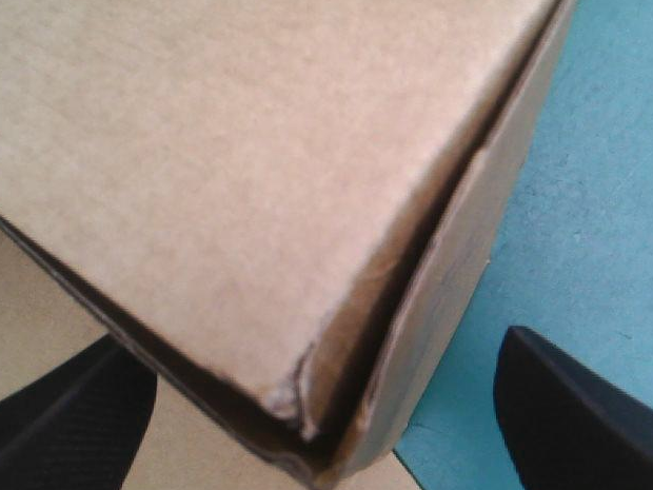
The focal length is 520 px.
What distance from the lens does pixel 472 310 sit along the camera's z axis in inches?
10.09

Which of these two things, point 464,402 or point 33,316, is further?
point 33,316

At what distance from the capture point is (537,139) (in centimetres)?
26.0

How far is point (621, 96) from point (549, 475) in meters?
0.21

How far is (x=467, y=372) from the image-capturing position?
253 millimetres

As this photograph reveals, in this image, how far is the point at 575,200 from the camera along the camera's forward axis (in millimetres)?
251

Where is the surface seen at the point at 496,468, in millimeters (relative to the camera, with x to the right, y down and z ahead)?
(77, 101, 243)

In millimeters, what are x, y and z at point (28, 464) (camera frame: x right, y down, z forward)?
(-41, 30, 73)

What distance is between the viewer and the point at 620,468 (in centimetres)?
7.7

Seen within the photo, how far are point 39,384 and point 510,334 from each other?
0.09 m

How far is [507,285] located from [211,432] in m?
0.17

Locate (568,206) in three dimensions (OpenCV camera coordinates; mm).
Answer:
(115, -19, 251)

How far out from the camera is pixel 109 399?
9.8 cm

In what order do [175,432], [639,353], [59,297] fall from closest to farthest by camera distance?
1. [639,353]
2. [175,432]
3. [59,297]

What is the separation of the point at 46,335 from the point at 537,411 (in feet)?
1.01

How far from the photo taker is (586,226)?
0.25 meters

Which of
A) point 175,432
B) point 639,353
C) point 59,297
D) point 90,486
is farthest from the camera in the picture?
point 59,297

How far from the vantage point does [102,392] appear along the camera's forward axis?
96 mm

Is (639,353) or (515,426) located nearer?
(515,426)

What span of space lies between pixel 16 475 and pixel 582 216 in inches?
9.65

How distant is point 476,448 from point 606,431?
7.07 inches

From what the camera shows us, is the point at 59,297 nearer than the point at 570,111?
No

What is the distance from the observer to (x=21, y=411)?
8.1cm
